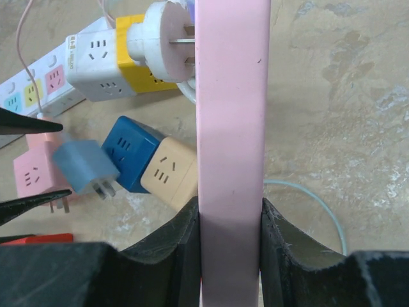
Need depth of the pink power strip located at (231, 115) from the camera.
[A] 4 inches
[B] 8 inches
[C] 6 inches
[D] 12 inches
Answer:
A
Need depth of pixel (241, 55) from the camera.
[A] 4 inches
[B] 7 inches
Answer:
A
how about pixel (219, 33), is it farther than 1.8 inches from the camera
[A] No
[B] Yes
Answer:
B
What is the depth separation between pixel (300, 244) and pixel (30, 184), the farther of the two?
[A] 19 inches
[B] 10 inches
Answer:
B
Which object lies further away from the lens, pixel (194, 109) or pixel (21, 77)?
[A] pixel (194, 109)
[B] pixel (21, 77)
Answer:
B
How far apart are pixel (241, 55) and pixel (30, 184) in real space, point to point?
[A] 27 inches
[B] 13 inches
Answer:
B
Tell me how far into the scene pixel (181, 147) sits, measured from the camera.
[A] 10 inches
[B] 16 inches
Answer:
A
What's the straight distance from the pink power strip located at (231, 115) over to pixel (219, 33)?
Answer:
1 inch
